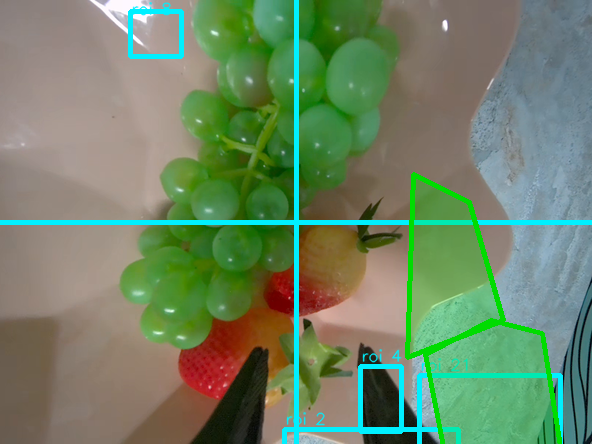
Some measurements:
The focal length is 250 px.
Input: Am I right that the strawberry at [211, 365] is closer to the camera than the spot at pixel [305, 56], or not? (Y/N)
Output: N
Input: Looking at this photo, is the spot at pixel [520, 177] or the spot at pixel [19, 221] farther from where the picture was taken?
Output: the spot at pixel [520, 177]
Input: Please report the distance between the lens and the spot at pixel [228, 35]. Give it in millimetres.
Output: about 83 mm
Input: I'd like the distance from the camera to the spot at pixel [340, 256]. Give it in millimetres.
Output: about 118 mm
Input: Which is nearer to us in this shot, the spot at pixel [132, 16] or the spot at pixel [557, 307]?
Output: the spot at pixel [132, 16]
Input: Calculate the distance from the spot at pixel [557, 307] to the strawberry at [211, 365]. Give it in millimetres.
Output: about 334 mm
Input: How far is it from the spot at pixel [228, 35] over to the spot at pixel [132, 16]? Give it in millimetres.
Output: about 52 mm
